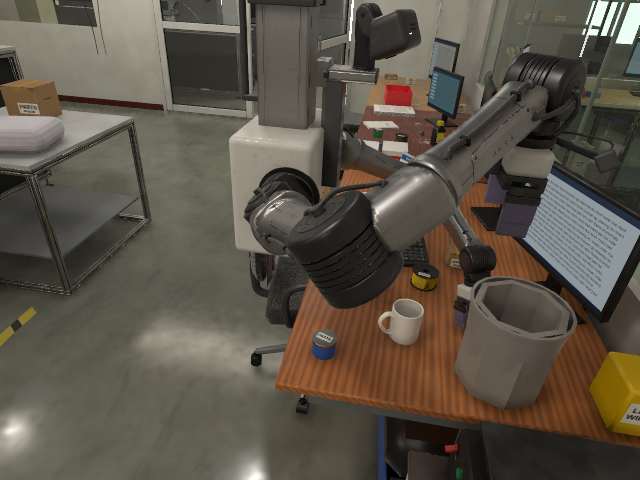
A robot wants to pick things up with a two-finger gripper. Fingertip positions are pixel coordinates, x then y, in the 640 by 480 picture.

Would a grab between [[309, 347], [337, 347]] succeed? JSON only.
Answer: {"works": true}

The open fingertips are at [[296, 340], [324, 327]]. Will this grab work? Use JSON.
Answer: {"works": false, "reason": "misses"}

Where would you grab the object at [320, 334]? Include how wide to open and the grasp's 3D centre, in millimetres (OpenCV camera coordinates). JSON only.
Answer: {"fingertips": [[307, 345], [339, 347]], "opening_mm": 80, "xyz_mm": [9, 268, 1071]}

